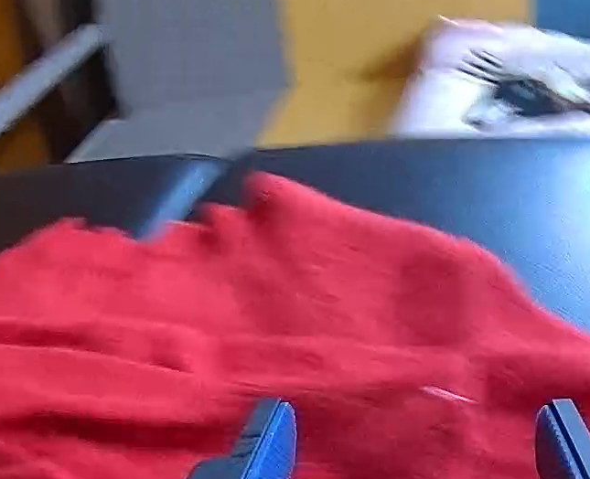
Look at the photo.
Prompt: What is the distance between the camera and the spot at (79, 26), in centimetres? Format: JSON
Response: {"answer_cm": 103.0}

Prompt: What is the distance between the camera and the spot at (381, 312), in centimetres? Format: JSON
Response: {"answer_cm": 23.5}

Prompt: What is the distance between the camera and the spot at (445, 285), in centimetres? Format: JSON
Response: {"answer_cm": 23.0}

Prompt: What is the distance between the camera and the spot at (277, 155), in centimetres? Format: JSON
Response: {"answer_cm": 37.8}

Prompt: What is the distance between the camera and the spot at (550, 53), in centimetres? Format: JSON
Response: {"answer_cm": 65.6}

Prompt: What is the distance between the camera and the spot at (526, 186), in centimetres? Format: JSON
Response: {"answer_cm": 28.6}

